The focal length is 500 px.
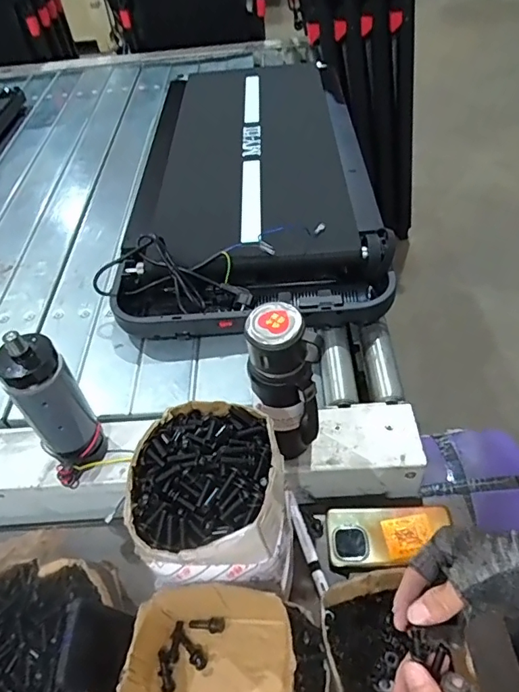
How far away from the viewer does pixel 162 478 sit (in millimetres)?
476

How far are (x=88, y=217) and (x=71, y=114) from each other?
0.563 metres

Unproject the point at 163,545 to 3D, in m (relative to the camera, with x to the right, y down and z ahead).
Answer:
(-0.084, 0.175, 0.441)

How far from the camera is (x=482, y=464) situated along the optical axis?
3.523ft

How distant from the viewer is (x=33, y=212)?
1176mm

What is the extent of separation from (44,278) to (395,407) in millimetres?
711

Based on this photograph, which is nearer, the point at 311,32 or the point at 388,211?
the point at 311,32

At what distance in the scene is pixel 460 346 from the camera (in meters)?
1.705

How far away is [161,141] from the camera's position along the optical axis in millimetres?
1158

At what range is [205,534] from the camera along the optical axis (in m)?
0.451

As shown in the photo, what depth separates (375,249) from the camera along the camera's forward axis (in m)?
0.837

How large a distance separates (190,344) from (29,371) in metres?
0.297

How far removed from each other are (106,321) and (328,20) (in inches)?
42.25

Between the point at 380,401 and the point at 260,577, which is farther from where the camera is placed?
the point at 380,401

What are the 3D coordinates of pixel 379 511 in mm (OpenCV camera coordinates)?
(162, 224, 678)

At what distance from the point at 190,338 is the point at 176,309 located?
0.052m

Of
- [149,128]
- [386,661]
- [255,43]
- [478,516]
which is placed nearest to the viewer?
[386,661]

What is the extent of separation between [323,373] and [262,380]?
26.4 cm

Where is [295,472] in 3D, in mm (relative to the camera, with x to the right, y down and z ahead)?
(49, 171, 675)

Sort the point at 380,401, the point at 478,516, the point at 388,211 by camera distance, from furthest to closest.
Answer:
the point at 388,211
the point at 478,516
the point at 380,401

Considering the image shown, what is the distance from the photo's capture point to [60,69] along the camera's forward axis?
1.679 m

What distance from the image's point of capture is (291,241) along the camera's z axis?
84.7 cm

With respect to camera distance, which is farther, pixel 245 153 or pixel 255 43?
pixel 255 43
